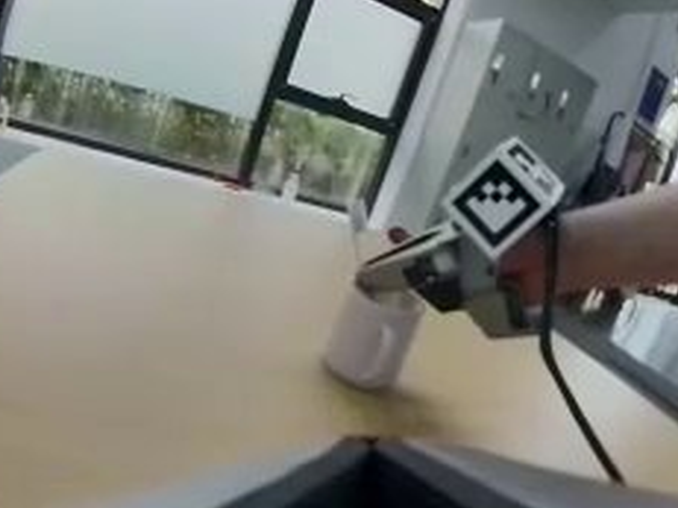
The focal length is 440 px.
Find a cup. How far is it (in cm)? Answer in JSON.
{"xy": [374, 330], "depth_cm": 39.8}
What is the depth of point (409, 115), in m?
2.92
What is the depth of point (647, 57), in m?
3.19
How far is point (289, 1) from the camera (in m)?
2.50
